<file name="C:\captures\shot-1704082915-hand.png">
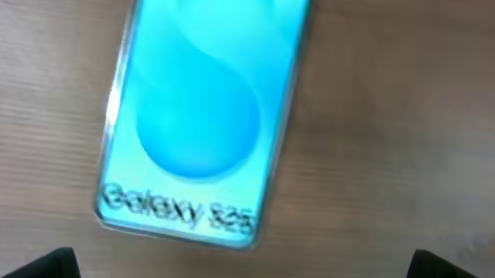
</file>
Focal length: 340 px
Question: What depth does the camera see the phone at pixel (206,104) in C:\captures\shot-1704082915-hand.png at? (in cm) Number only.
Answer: 14.5

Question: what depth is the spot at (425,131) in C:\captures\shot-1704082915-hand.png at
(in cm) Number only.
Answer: 16.8

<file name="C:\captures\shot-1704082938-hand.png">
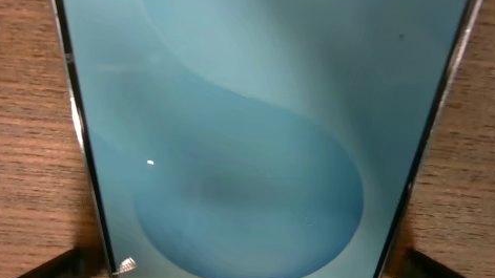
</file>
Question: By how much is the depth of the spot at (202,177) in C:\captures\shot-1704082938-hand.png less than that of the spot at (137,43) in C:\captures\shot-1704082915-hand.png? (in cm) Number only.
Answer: 6.3

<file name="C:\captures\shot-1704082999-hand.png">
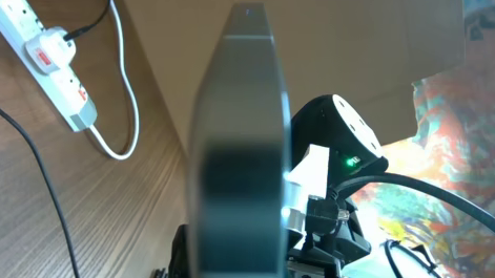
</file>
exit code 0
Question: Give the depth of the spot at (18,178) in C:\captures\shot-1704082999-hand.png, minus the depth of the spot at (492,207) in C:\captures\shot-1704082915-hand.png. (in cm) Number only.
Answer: 22.7

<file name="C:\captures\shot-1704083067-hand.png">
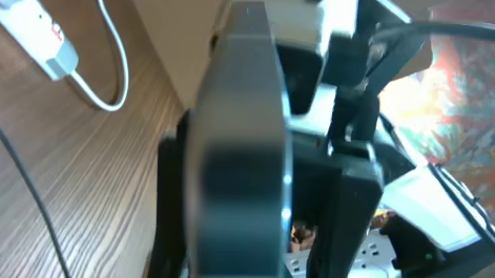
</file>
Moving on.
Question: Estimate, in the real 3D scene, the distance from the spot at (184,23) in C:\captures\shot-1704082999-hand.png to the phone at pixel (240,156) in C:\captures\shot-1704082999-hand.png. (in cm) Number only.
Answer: 87.5

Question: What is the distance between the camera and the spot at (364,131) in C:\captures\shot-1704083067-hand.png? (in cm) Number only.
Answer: 23.5

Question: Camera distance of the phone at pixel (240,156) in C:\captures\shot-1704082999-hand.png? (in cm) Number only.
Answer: 5.2

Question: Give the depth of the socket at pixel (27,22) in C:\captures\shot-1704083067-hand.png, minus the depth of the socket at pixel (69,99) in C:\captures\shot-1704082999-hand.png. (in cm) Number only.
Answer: -10.9

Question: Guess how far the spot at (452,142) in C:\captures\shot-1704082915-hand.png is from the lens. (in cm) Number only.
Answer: 17.0

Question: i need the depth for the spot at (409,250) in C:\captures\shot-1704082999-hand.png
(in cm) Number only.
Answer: 37.5

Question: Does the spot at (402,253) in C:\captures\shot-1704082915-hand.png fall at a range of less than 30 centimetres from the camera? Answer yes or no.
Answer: Yes

